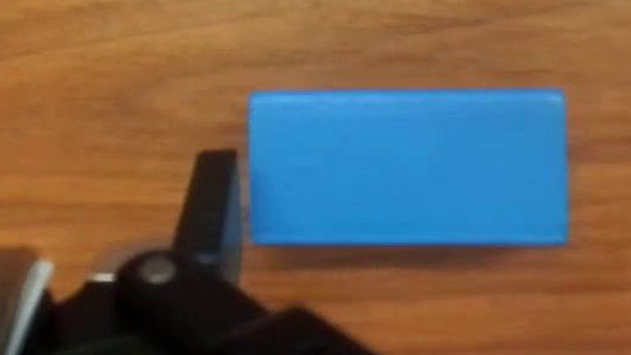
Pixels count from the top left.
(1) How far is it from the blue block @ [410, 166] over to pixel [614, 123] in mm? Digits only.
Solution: 52
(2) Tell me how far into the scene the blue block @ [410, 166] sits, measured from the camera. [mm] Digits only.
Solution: 170
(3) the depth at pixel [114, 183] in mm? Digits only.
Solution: 200
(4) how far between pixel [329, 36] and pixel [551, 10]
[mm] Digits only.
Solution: 49
